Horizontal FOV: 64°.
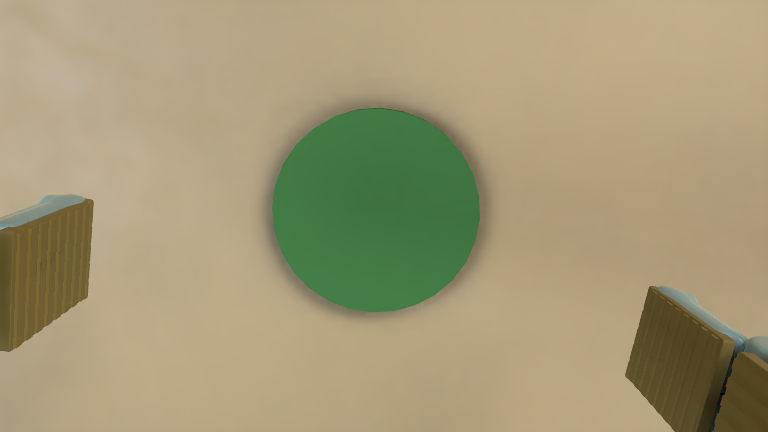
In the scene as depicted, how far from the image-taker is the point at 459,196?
294mm

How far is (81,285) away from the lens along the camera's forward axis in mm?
190

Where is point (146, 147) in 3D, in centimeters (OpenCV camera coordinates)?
(-11.6, -3.4, 30.3)

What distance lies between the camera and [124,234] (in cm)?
31.2

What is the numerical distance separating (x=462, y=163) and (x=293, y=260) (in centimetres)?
9.4

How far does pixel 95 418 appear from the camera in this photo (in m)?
0.334

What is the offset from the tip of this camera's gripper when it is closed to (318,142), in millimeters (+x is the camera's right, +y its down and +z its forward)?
(-26, -58, 92)

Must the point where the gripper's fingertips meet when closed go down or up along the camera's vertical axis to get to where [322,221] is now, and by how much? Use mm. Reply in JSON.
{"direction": "up", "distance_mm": 21}

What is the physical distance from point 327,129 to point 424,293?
93 mm

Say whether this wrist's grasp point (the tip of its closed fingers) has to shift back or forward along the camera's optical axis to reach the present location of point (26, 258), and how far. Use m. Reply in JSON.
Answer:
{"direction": "back", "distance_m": 0.042}

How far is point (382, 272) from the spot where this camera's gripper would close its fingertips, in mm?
104

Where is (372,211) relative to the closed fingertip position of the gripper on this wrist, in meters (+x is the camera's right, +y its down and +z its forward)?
(-0.001, -0.026, 0.098)

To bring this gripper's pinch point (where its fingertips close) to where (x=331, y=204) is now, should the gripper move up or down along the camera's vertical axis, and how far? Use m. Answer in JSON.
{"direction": "up", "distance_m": 0.029}

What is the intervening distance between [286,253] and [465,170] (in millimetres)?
95

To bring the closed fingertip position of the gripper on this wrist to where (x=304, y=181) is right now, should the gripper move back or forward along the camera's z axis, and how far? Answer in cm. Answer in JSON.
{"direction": "forward", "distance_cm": 9.6}

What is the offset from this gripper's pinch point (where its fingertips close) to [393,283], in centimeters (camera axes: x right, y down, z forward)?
(0.9, 0.9, 10.5)

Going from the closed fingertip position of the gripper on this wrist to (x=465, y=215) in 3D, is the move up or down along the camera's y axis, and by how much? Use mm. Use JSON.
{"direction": "up", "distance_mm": 24}

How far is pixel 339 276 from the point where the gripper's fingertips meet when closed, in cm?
10.7

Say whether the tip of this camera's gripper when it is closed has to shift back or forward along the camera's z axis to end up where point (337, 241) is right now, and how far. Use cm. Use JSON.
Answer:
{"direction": "forward", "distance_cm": 10.2}

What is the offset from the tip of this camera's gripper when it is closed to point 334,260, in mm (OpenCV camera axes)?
(-20, -2, 104)
